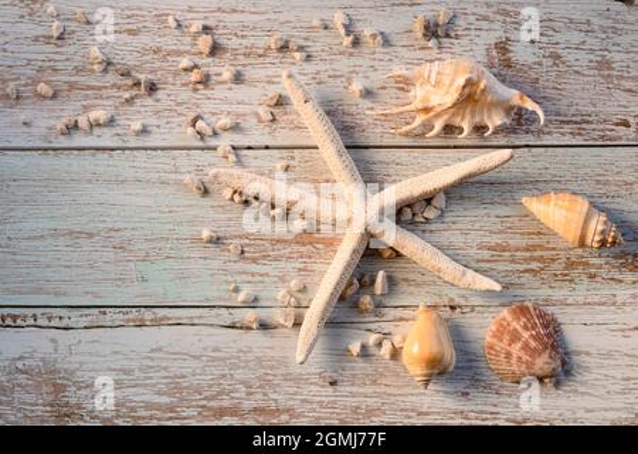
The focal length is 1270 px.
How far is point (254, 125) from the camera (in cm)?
68.0
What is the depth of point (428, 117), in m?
0.663
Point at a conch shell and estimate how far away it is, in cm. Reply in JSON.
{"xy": [460, 98], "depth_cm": 65.0}
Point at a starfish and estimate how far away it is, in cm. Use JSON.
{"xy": [366, 220], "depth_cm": 65.5}
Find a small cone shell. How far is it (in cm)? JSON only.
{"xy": [574, 220], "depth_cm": 65.8}
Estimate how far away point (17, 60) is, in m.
0.684
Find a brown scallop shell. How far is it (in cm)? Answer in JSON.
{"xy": [525, 344], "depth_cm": 66.5}
